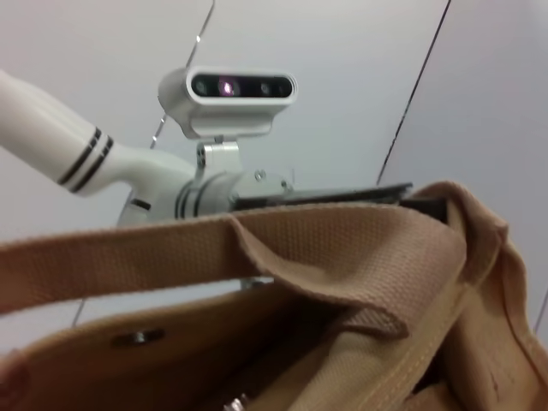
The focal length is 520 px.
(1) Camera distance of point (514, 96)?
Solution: 75.5 cm
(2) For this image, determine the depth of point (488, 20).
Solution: 84.5 cm
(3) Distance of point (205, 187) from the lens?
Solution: 32.4 cm
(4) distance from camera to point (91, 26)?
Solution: 77.6 cm
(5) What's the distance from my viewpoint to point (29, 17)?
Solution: 74.1 cm
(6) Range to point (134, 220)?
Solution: 44.8 cm
